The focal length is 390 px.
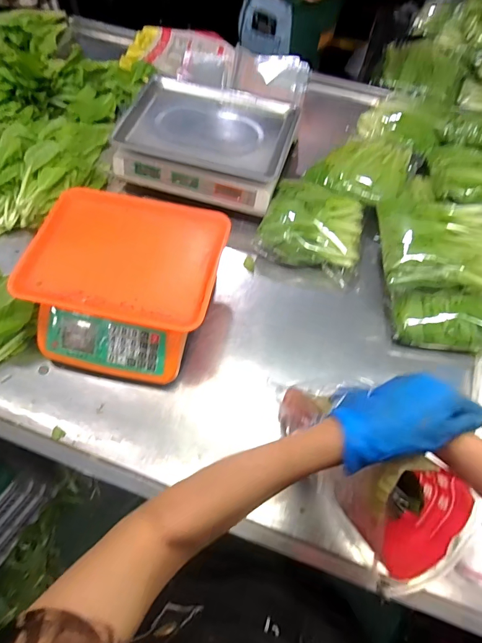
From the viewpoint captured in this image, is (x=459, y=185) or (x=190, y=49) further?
(x=190, y=49)

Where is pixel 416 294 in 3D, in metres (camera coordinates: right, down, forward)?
(0.302, -0.047, 0.675)

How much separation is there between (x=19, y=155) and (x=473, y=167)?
90.1cm

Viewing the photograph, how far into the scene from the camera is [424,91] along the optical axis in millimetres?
995

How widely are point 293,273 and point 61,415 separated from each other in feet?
1.571

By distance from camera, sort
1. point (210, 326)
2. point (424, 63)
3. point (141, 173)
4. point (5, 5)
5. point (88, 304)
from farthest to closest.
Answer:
1. point (5, 5)
2. point (424, 63)
3. point (141, 173)
4. point (210, 326)
5. point (88, 304)

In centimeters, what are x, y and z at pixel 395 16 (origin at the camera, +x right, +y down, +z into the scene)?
(52.2, -103.0, 131.8)

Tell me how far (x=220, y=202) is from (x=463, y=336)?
0.507 meters

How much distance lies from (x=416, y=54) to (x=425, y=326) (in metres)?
0.872

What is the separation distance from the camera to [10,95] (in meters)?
0.894

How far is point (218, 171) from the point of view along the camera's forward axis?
75.9 cm

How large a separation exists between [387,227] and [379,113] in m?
0.430

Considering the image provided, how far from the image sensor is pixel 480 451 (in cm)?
35.4

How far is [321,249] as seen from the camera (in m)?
0.714

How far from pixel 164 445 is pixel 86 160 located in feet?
2.128

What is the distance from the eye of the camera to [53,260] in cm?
61.1

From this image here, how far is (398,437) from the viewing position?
1.028 feet

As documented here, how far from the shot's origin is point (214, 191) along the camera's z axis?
77.8 cm

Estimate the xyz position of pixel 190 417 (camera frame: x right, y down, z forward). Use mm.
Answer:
(-79, 150, 612)

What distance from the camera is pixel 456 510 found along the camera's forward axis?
1.187 feet

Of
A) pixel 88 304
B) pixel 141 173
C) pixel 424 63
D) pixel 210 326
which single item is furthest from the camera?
pixel 424 63

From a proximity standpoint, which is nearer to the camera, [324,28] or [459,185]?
[459,185]

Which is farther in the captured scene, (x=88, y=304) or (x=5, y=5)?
(x=5, y=5)
